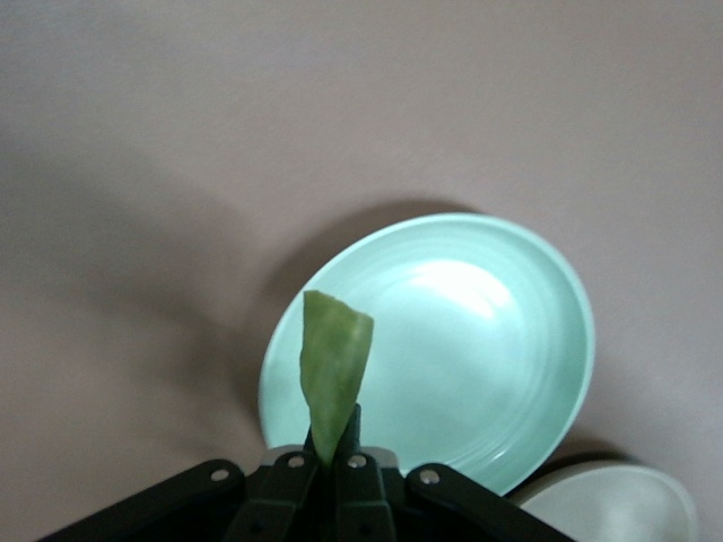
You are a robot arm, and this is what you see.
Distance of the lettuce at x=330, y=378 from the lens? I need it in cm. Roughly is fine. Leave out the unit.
13
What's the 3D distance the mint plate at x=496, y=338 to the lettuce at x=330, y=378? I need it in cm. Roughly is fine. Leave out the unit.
16
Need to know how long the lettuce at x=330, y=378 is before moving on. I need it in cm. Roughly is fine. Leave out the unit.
5
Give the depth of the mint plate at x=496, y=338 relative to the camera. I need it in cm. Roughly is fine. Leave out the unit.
26
